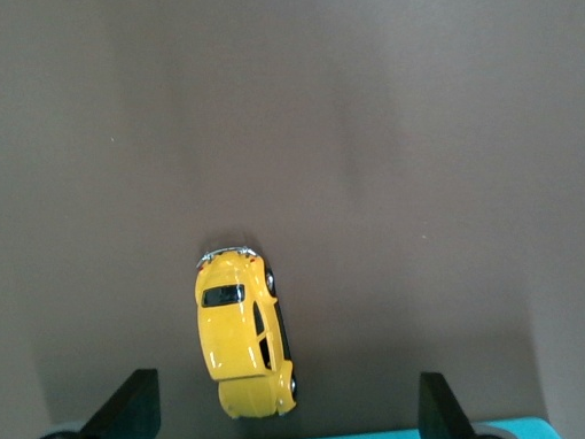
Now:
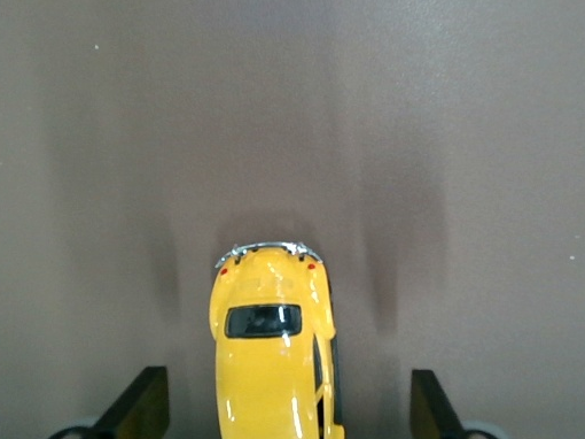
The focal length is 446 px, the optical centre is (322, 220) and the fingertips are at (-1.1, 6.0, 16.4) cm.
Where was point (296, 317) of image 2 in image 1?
[242, 291]
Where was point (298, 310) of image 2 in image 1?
[243, 288]
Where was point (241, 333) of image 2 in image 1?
[211, 304]
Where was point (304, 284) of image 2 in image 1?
[248, 271]
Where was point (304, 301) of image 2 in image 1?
[247, 282]
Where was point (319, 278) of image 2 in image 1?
[258, 267]
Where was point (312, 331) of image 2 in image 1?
[253, 299]
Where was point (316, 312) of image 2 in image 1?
[256, 287]
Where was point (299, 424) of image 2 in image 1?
[253, 355]
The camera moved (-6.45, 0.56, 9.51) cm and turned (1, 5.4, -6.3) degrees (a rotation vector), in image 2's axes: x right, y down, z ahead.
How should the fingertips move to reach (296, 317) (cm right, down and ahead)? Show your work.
Same point in image 1: (242, 291)
Lens distortion: small
Without the rotation = (242, 291) rotated by (-1, -5.4, 6.3) degrees = (190, 289)
Parallax in x = 190 - 296 = -106 px
Pixels from centre = 190 - 322 = -132 px
Depth = (focal length * move right - pixels from centre * move ahead) / parallax = (446 * (-6.45) - (-132) * 9.51) / (-106) = (-2876.7 - (-1255.32)) / (-106) = -1621.38 / (-106) = 15.3 cm
Right of the camera = (x - centre x) * depth / focal length = (296 - 322) * 15.3 / 446 = -0.9 cm
Down from the camera = (y - centre y) * depth / focal length = (317 - 220) * 15.3 / 446 = 3.3 cm
Offset = (right, down, depth) - fingertips = (-0.9, 3.3, 15.3) - (-1.1, 6.0, 16.4) = (0.2, -2.7, -1.1) cm
Between the fingers? no
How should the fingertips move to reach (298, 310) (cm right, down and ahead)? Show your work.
Same point in image 1: (243, 288)
Lens distortion: small
Without the rotation = (243, 288) rotated by (-1, -5.4, 6.3) degrees = (191, 286)
Parallax in x = 191 - 298 = -107 px
Pixels from centre = 191 - 322 = -131 px
Depth = (focal length * move right - pixels from centre * move ahead) / parallax = (446 * (-6.45) - (-131) * 9.51) / (-107) = (-2876.7 - (-1245.81)) / (-107) = -1630.89 / (-107) = 15.2 cm
Right of the camera = (x - centre x) * depth / focal length = (298 - 322) * 15.2 / 446 = -0.8 cm
Down from the camera = (y - centre y) * depth / focal length = (310 - 220) * 15.2 / 446 = 3.1 cm
Offset = (right, down, depth) - fingertips = (-0.8, 3.1, 15.2) - (-1.1, 6.0, 16.4) = (0.3, -2.9, -1.2) cm
Between the fingers? no
